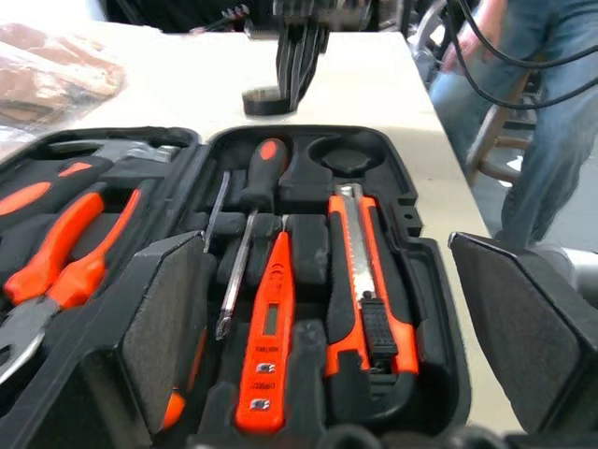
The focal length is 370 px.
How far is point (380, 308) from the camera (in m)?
0.166
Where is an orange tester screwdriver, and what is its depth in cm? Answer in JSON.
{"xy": [260, 411], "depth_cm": 13.2}
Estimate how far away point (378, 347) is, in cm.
14.9
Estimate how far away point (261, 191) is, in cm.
23.6
